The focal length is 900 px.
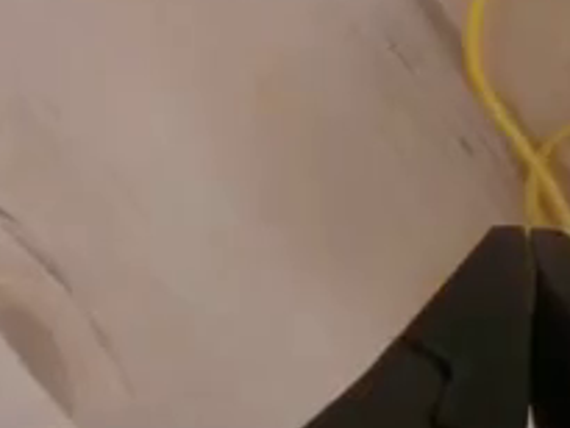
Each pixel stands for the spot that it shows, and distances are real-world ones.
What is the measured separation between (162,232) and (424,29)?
5.4 centimetres

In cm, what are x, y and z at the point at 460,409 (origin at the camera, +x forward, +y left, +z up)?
(6.3, -1.2, -1.4)

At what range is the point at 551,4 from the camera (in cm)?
13.0

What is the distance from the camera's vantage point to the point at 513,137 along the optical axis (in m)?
0.136

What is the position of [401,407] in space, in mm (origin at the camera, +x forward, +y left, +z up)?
(64, -8, -13)

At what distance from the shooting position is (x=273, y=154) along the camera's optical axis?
5.77 inches

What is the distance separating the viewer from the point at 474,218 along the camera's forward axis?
5.52 inches

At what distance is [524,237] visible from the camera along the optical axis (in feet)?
0.326

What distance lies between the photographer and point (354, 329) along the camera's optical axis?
0.149 m

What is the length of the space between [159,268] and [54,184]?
2.2 centimetres

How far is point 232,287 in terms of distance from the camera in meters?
0.153

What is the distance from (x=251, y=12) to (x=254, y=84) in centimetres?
1.1

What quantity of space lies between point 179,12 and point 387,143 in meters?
0.039

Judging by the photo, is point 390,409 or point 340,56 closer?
point 390,409

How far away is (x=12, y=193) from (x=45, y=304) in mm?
19

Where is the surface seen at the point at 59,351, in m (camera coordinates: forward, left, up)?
(0.164, 0.036, -0.022)

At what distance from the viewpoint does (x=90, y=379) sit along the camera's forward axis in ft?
0.537

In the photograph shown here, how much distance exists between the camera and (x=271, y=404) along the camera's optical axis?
0.156 m

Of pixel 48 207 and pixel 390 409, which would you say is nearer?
pixel 390 409
